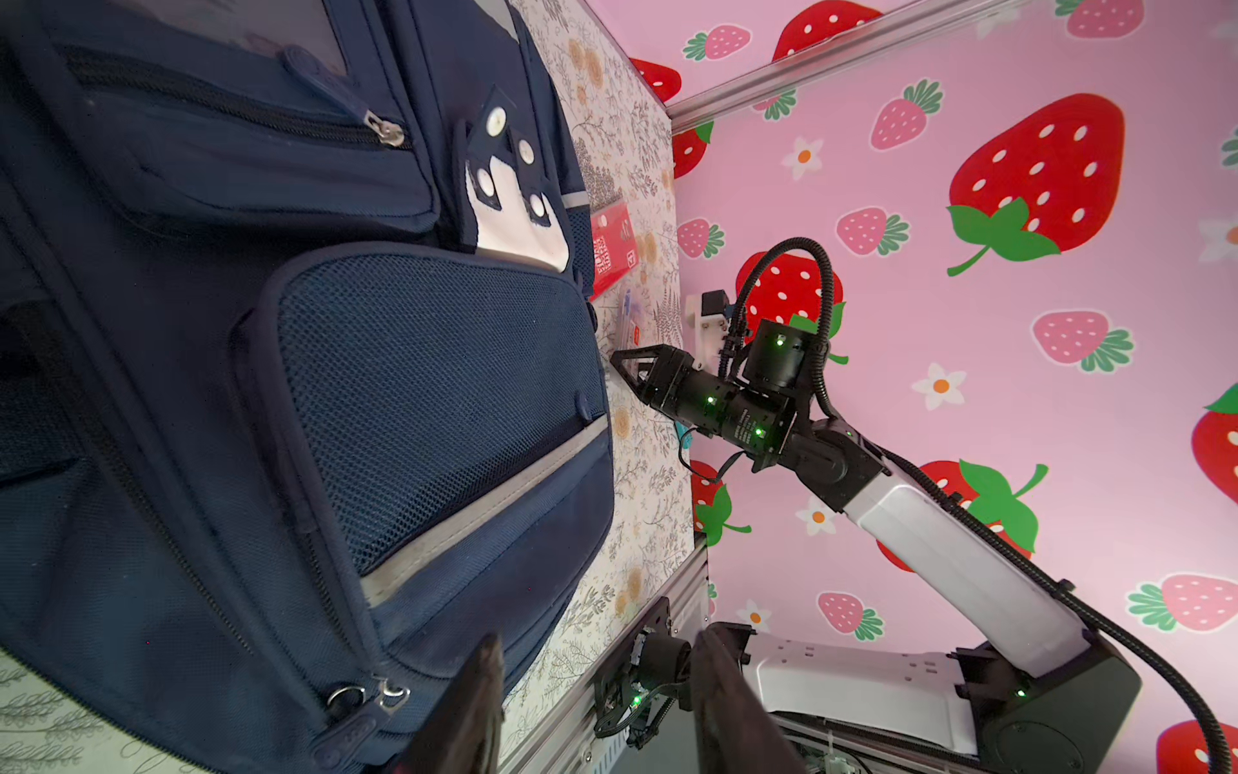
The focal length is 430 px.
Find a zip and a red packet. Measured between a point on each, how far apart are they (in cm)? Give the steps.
Zip: at (100, 71), depth ≈ 11.7 cm
Red packet: at (616, 256), depth ≈ 54.0 cm
Gap in the image plane ≈ 17.7 cm
Depth gap = 54.0 - 11.7 = 42.3 cm
Straight-line distance = √(gap in the image plane² + depth gap²) = √(17.7² + 42.3²) = 45.9 cm
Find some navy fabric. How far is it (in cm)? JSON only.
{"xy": [178, 460], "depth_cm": 11.5}
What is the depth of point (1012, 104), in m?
0.566
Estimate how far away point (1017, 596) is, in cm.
31.7
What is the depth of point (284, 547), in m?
0.130
